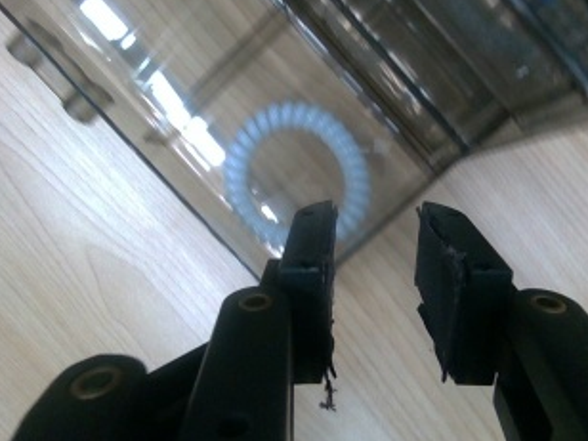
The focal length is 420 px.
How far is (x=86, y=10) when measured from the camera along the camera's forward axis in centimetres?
18.4

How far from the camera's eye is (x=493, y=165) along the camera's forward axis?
184 millimetres

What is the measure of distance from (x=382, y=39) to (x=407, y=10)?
17mm

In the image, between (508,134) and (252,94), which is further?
(252,94)

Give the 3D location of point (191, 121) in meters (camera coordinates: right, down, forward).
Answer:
(-0.044, -0.043, 0.186)

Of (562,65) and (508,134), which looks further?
(508,134)

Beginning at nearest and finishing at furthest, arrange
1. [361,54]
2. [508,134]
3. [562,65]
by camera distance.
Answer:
[562,65] → [508,134] → [361,54]

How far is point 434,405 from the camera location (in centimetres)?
19.0

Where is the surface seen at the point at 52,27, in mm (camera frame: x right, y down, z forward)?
(-101, -81, 185)

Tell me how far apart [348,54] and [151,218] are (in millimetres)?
113

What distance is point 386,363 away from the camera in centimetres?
18.9

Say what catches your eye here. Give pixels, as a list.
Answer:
- coil ring [300, 176]

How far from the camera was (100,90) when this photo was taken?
14.5 centimetres

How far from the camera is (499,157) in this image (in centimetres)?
18.3

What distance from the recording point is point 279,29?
0.182m

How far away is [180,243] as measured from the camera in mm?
189

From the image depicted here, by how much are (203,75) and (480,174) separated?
5.18 inches

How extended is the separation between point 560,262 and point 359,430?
12.3 cm
